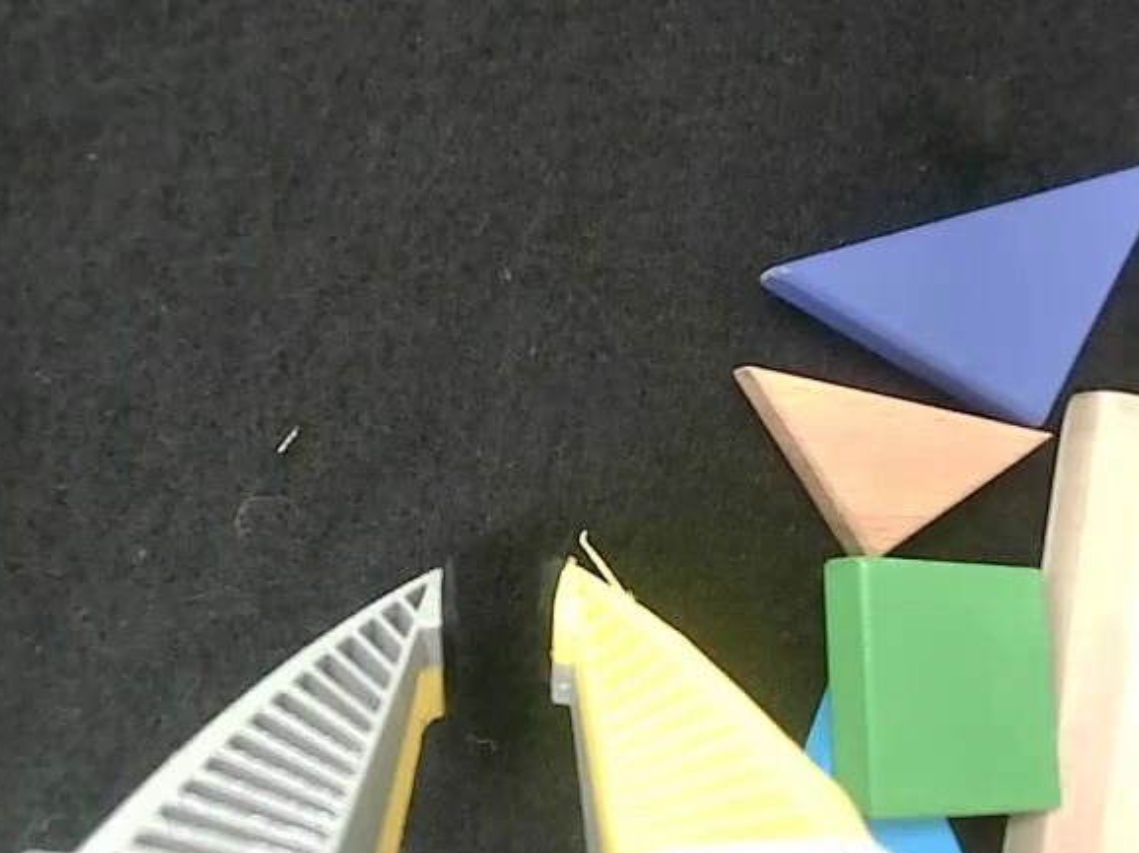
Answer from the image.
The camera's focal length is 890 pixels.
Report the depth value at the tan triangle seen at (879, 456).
13.3 centimetres
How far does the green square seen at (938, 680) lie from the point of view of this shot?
12.9 centimetres
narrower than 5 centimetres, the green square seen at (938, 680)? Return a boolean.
True
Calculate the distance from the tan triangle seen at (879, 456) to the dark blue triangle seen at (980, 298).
3.0 centimetres
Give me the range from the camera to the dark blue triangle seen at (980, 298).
13.7 centimetres
